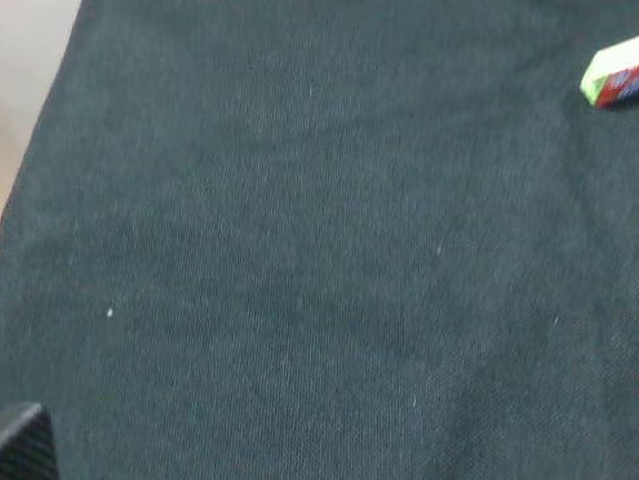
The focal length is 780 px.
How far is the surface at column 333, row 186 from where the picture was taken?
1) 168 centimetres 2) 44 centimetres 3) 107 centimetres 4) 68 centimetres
2
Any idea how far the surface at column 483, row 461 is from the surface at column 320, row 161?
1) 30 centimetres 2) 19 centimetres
2
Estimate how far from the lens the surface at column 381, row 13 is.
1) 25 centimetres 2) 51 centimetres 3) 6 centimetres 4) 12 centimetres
2
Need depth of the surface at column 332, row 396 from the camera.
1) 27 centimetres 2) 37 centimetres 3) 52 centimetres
2
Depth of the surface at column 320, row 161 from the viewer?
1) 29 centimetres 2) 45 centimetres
2
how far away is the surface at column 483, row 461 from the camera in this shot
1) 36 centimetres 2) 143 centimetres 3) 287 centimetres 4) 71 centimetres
1
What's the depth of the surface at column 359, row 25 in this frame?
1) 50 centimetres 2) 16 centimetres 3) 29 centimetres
1
